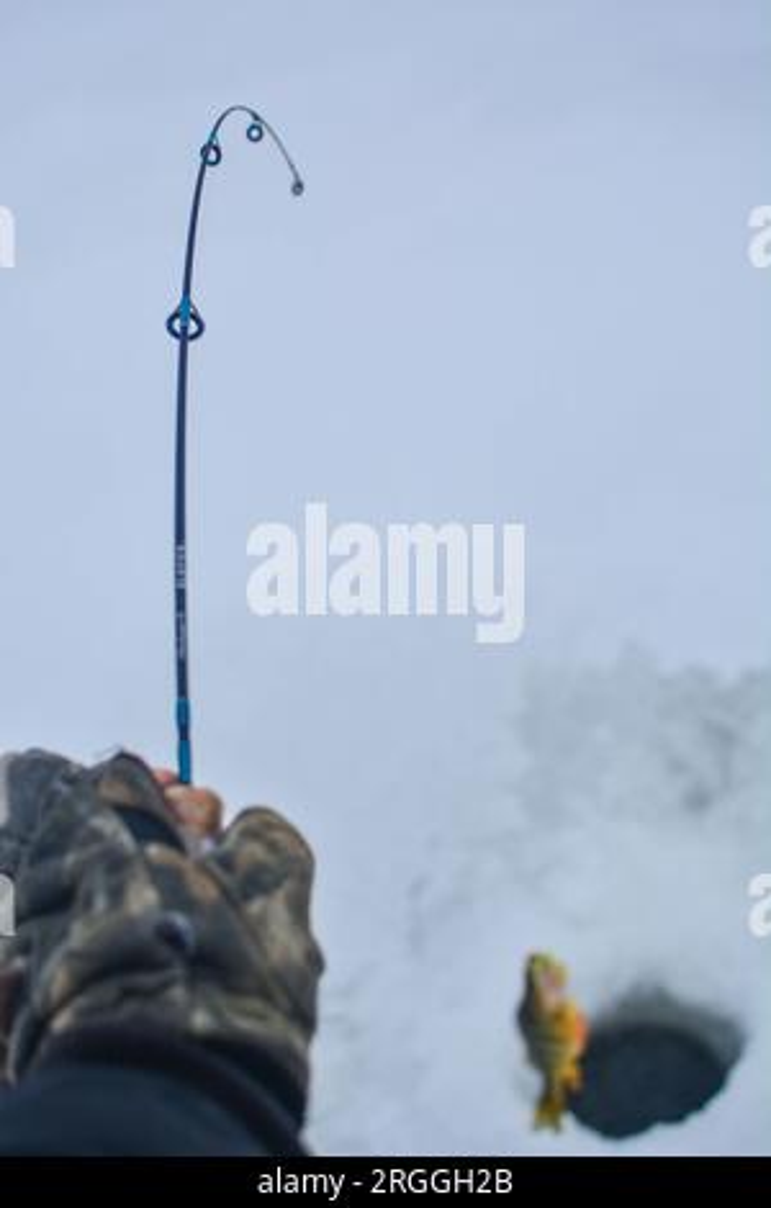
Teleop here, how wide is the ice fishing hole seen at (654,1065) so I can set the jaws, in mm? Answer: 172 mm
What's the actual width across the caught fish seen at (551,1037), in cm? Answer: 6.1 cm
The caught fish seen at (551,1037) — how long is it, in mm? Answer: 166 mm
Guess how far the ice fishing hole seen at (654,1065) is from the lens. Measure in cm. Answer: 184.2 cm
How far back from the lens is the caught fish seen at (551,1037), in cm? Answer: 183.6 cm
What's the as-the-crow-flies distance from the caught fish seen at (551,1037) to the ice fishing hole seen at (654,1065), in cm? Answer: 10.2 cm
